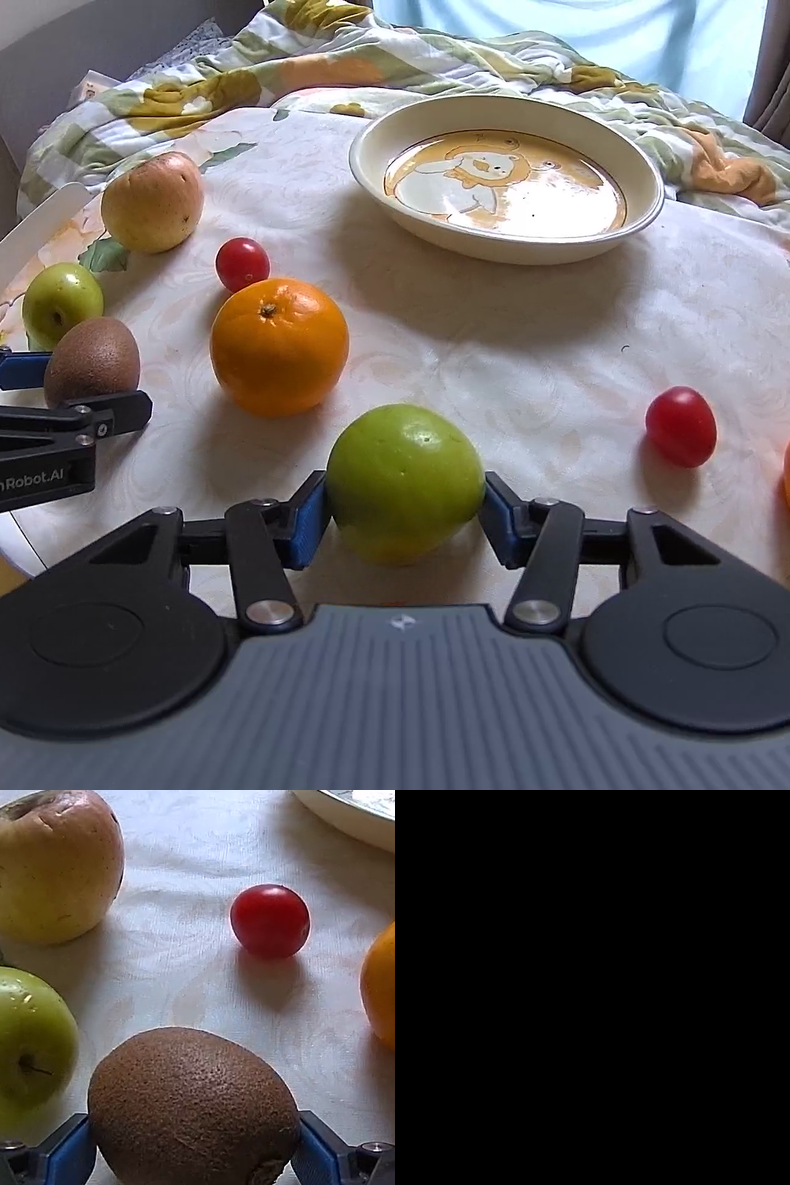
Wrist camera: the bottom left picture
required jaw opening for the cherry tomato at [271, 920] - 3 centimeters
farthest of the cherry tomato at [271, 920] and the cloth-covered counter at [194, 808] - the cloth-covered counter
lens-to-kiwi at [194, 1118] distance - 12 centimeters
